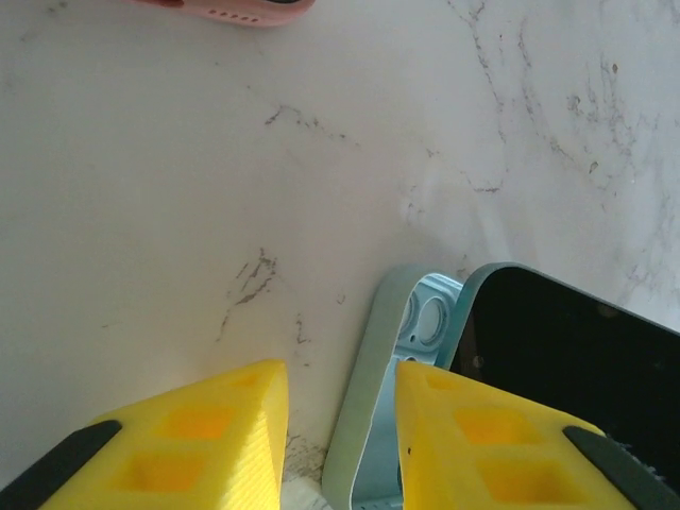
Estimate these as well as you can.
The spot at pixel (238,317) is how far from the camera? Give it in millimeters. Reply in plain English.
The z-distance from the camera to the spot at pixel (238,317) is 92 millimetres.
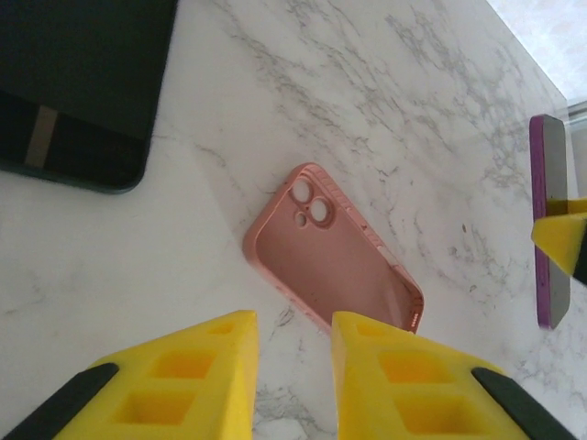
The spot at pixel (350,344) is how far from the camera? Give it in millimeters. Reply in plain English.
The z-distance from the camera to the spot at pixel (350,344) is 73 millimetres.
